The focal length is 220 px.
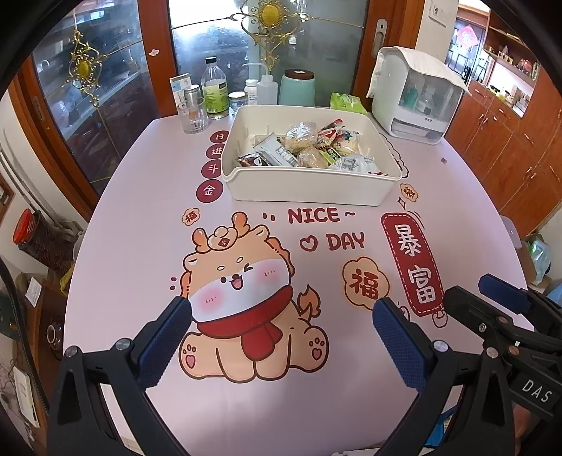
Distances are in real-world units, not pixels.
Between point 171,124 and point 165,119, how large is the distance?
0.224 feet

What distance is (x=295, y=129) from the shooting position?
0.396 metres

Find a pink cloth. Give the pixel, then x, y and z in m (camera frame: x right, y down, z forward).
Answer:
[316,403], at (0.049, 0.219, 0.222)

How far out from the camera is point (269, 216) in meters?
0.376

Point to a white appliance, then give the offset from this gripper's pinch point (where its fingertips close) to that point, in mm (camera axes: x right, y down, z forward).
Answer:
[415,98], offset (398, -445, 311)

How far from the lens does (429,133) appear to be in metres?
0.530

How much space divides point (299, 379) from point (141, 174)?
0.540m

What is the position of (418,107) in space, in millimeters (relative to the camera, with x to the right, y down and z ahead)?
(421, -396, 462)

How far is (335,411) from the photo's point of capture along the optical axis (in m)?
0.213

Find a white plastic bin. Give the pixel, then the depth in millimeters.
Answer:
(305, 187), 353 millimeters

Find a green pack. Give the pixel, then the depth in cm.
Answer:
[347, 102], 52.0 cm

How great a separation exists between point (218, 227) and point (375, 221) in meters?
0.287

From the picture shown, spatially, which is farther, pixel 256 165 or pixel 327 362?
pixel 256 165

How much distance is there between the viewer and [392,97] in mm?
459

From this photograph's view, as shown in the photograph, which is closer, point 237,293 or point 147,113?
point 237,293

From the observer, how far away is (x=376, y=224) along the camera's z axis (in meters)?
0.376

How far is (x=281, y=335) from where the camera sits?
0.896ft

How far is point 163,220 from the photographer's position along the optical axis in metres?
0.366

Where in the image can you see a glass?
(194, 117)

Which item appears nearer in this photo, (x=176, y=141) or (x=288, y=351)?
(x=288, y=351)

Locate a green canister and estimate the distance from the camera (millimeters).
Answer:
[297, 86], 501 millimeters

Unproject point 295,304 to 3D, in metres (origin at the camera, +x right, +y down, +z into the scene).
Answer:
(0.023, 0.095, 0.296)

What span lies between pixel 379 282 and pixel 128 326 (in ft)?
1.344
